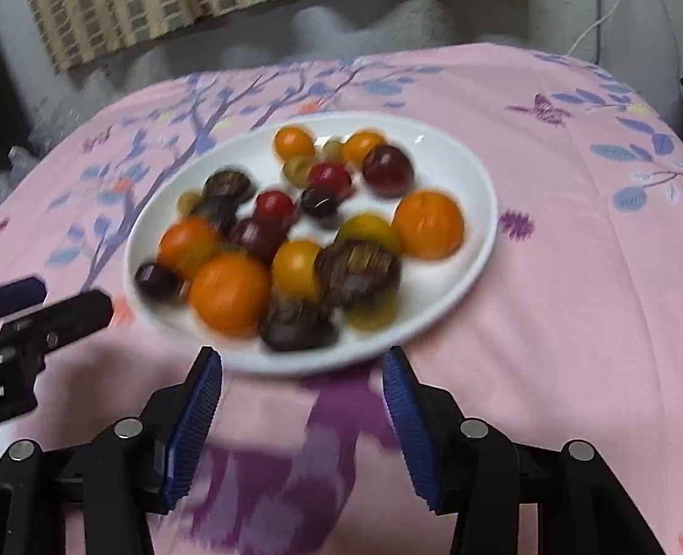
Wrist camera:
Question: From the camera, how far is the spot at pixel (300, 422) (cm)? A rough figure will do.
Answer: It's 18 cm away.

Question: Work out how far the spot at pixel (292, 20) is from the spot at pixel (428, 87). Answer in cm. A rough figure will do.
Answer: 65 cm

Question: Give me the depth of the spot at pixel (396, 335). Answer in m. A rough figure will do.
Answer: 0.17 m, roughly.

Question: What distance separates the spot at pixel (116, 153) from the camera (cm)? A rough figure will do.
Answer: Roughly 43 cm from the viewpoint.

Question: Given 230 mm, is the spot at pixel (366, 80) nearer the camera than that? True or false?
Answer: False

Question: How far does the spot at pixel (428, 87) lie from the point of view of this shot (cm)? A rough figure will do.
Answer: Roughly 40 cm.

